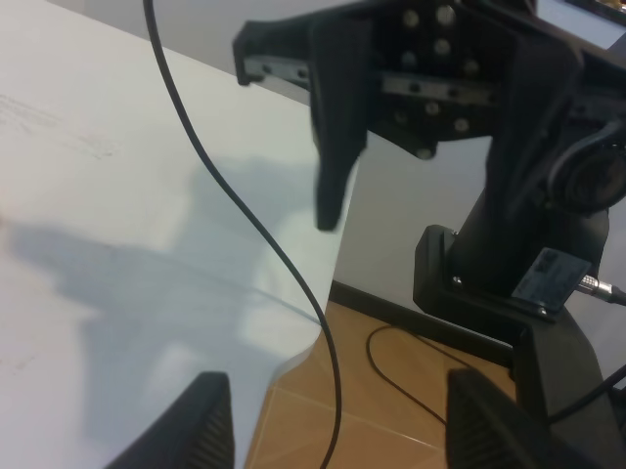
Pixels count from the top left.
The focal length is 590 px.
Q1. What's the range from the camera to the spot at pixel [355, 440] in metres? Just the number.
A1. 1.35

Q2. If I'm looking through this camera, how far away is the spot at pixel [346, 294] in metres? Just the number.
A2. 1.62

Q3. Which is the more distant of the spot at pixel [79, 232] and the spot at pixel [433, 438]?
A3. spot at pixel [433, 438]

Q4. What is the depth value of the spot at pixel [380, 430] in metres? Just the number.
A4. 1.40

